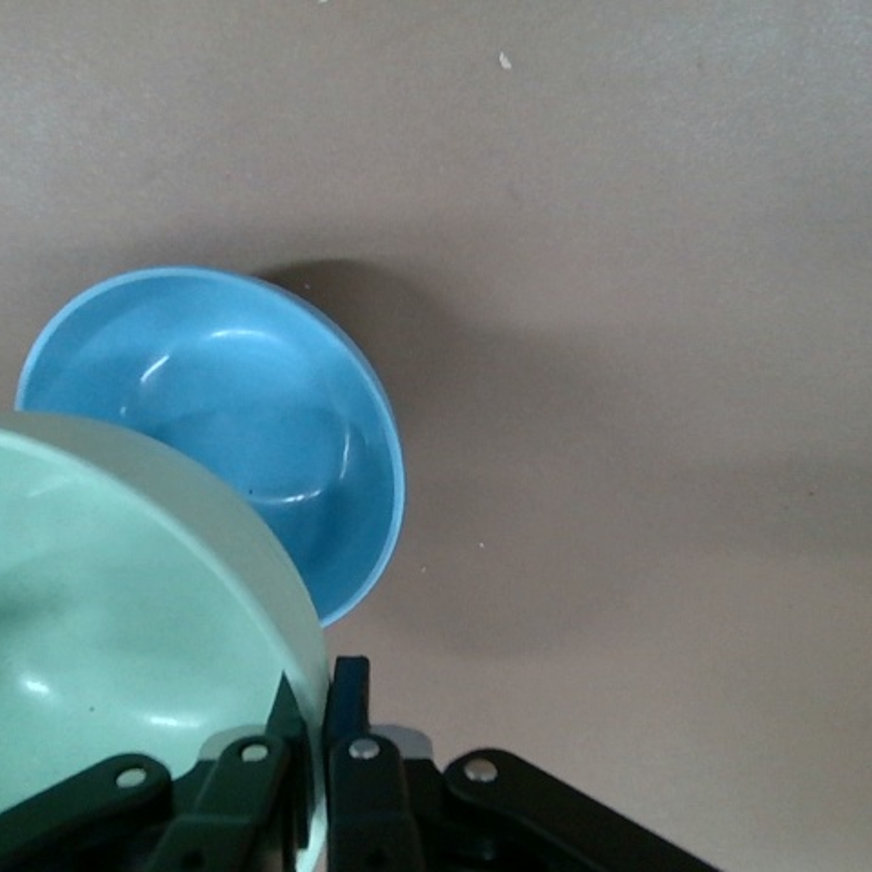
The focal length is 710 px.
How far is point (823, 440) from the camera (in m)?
0.236
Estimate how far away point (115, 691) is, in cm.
18.1
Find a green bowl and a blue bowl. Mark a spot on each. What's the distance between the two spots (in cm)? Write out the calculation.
Green bowl: pixel (31, 594), depth ≈ 17.3 cm
Blue bowl: pixel (209, 362), depth ≈ 25.8 cm
Gap in the image plane ≈ 7.1 cm
Depth gap = 25.8 − 17.3 = 8.5 cm
Distance = √(gap in the image plane² + depth gap²) = √(7.1² + 8.5²) = 11.1 cm
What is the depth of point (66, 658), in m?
0.179
